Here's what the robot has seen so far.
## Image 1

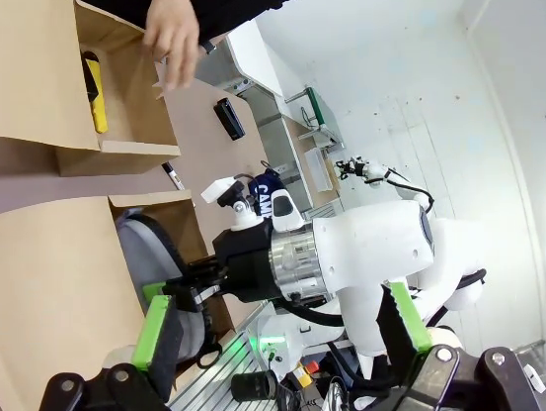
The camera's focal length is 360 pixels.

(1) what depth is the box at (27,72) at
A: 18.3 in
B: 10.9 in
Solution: B
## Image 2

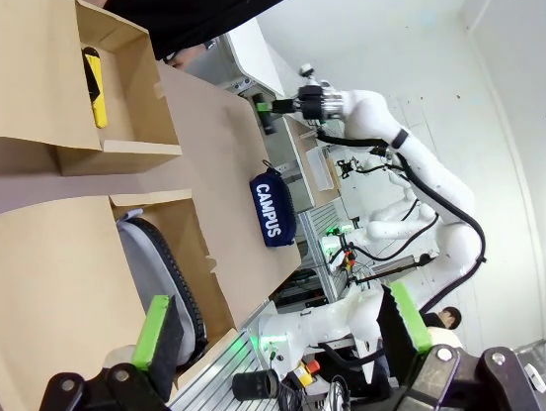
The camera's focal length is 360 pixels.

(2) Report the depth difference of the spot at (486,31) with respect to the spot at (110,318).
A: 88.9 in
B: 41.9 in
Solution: A
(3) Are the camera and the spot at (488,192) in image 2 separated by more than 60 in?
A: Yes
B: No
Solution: A
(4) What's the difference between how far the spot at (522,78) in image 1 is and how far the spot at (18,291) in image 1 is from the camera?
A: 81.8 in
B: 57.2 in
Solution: A
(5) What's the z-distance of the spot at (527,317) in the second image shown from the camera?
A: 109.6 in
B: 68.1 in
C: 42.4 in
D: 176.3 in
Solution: A
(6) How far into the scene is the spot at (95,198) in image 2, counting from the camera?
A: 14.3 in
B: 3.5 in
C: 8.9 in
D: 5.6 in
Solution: A
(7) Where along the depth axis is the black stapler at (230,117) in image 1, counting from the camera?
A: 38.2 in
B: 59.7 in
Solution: A
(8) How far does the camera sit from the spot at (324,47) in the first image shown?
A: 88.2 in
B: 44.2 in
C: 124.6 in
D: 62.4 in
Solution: C
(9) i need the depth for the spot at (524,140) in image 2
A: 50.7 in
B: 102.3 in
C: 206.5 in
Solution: B
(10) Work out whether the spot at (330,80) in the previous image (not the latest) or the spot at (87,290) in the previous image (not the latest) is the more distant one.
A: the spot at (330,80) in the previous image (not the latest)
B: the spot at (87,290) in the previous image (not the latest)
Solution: A
